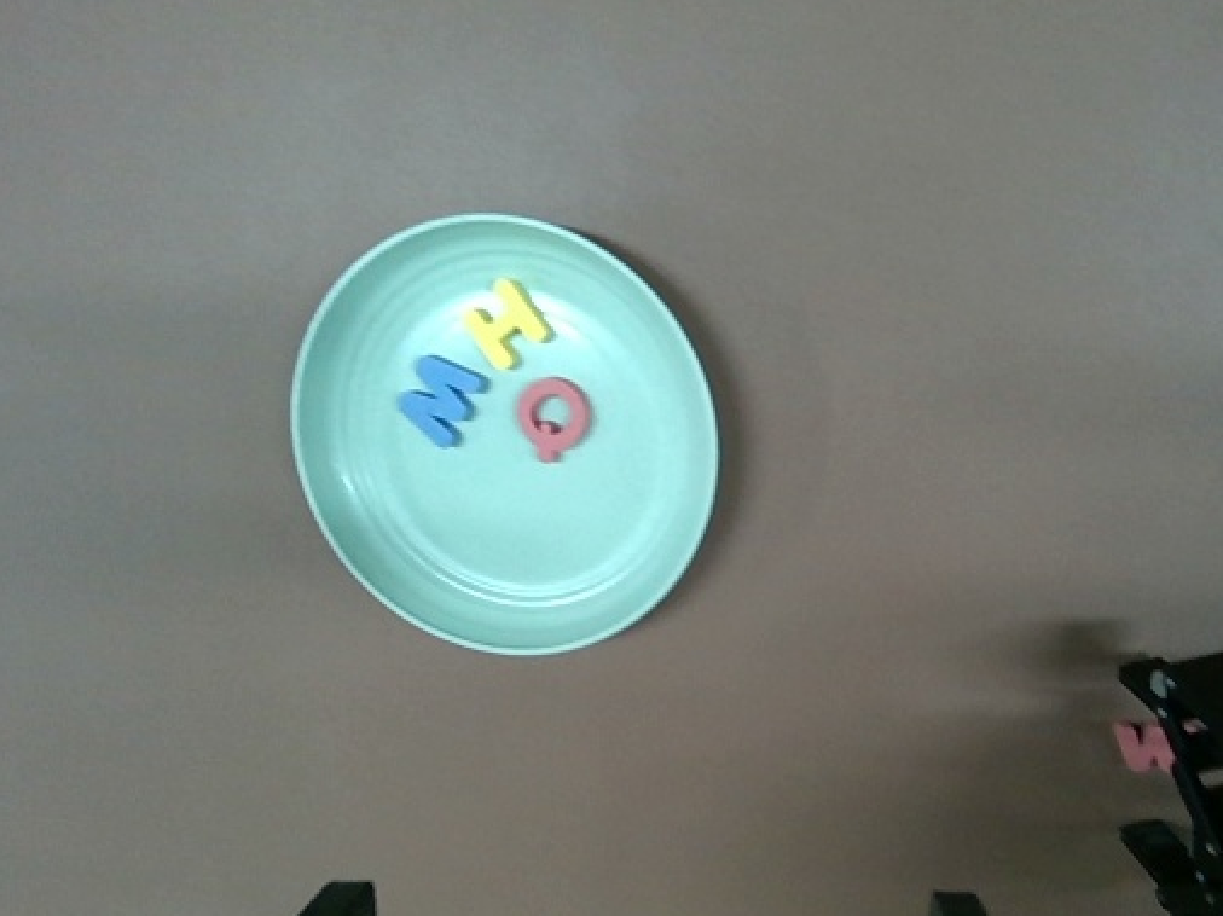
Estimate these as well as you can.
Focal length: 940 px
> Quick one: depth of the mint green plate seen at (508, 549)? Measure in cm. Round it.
46 centimetres
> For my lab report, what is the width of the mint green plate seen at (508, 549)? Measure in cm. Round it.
20 centimetres
